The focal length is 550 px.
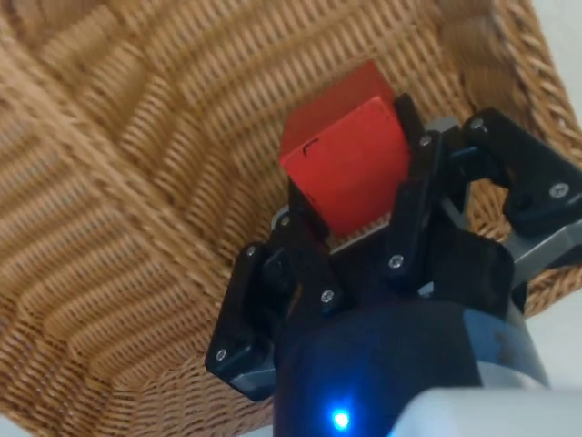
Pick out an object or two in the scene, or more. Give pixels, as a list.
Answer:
- cube [344, 161]

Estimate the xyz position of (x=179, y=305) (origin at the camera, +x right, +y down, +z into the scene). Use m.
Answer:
(-0.080, 0.054, 0.390)

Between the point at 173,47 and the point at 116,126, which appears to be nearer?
the point at 116,126

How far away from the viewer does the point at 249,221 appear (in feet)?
1.04

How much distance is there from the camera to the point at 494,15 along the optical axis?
0.749 ft

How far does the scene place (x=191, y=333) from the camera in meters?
0.41

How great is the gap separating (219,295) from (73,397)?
19.0cm

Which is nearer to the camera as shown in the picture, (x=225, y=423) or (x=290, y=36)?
(x=290, y=36)

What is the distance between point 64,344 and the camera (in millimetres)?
417

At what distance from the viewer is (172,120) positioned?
0.938 feet

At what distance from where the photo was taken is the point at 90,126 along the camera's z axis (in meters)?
0.25

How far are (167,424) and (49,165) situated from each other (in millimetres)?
206

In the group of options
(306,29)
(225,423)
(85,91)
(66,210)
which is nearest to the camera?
(85,91)

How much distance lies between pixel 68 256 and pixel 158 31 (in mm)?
167

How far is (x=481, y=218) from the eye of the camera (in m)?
0.32

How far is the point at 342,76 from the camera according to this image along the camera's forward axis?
28.5 centimetres

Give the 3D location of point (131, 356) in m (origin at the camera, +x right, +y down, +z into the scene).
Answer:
(-0.123, 0.098, 0.424)

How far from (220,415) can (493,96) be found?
0.882 ft
